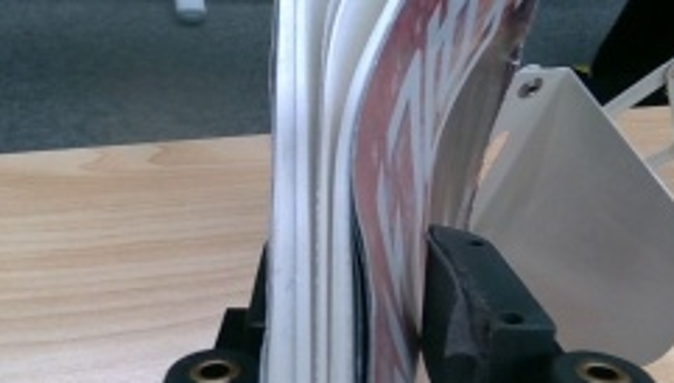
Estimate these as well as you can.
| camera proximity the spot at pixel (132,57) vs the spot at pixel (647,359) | the spot at pixel (647,359) |
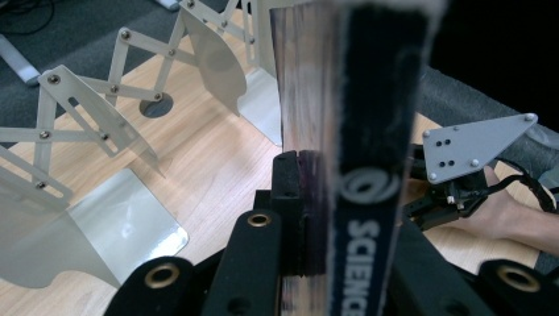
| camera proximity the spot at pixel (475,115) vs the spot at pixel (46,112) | the spot at pixel (46,112) |
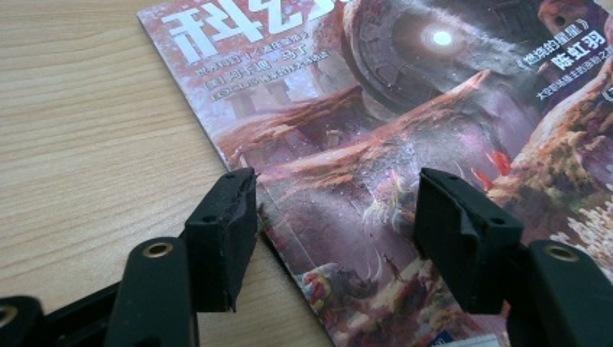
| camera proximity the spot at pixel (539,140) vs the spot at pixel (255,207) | the spot at pixel (255,207) |
